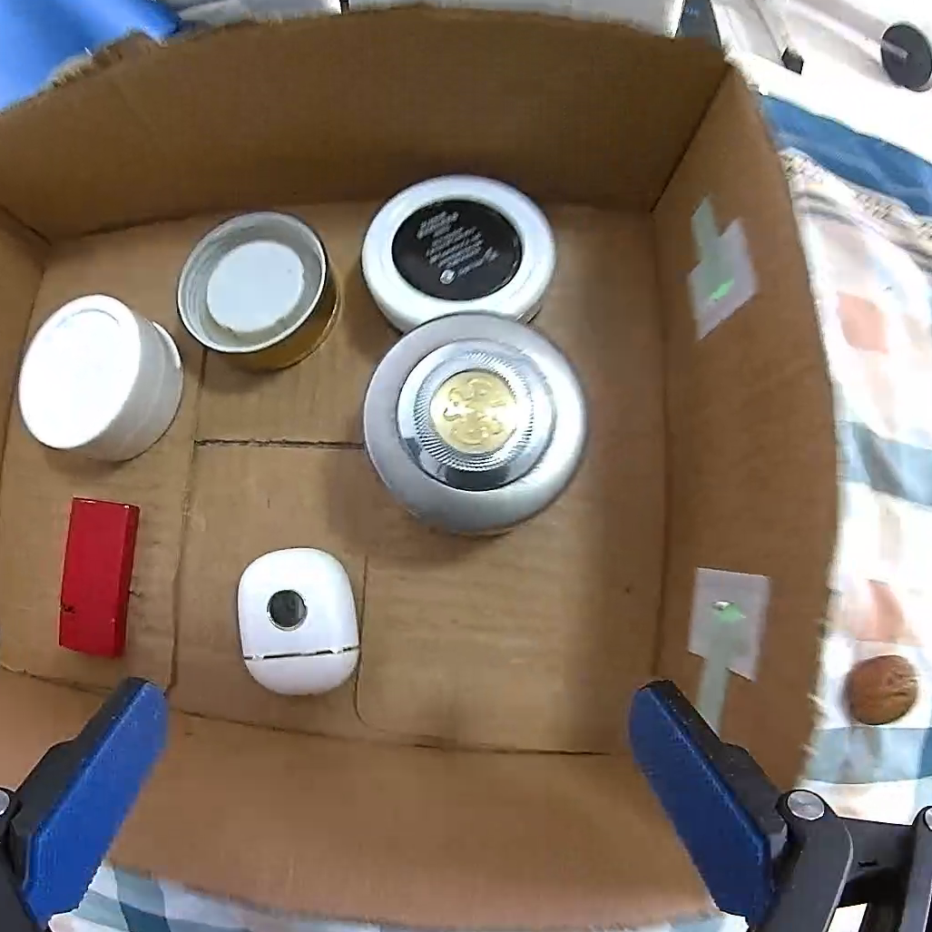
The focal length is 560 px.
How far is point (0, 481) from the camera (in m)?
0.243
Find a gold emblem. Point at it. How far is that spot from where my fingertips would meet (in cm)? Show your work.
Where the fingertips would meet: at (399, 678), depth ≈ 12.9 cm
Gold emblem: at (473, 407), depth ≈ 16.0 cm
Forward = object depth - fingertip depth = 16.0 - 12.9 = 3.1 cm
Right of the fingertips ≈ 2.2 cm
Down from the fingertips ≈ -7.0 cm
Distance = √(forward² + right² + down²) = √(3.1² + 2.2² + (-7.0)²) = 8.0 cm
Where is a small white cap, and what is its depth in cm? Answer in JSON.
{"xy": [100, 383], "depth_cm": 19.5}
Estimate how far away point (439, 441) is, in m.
0.161
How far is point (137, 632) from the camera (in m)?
0.229
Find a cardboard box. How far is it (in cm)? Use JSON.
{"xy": [468, 785], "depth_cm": 17.8}
